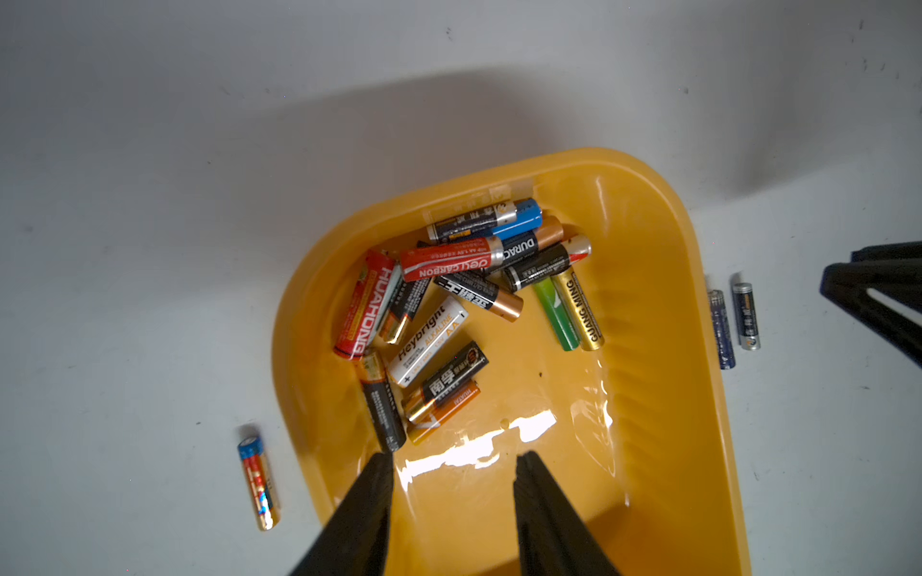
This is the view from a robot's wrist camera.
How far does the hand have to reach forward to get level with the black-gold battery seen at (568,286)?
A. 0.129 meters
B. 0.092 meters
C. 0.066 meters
B

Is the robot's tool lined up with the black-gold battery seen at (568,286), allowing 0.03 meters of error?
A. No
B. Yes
A

